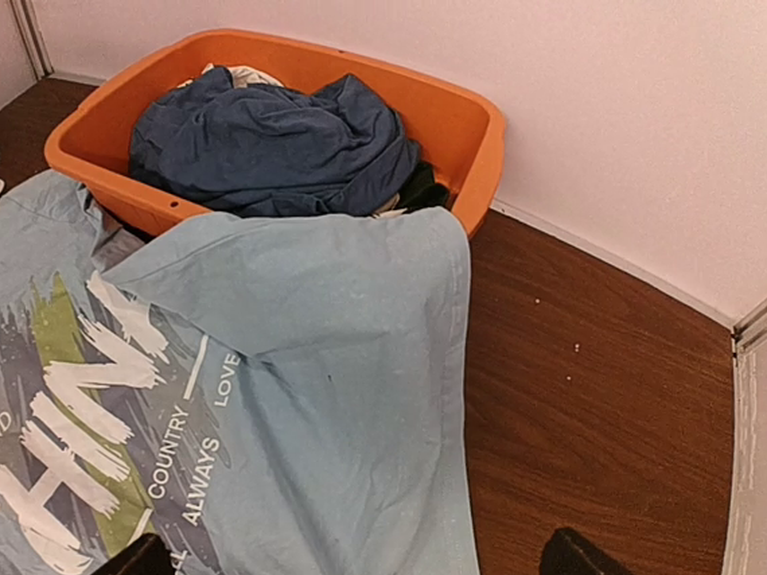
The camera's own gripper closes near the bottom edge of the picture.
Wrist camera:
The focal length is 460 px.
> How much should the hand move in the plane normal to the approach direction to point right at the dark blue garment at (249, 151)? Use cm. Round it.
9 cm left; 7 cm up.
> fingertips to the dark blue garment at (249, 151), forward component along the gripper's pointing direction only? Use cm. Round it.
35 cm.
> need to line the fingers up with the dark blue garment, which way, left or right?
Left.
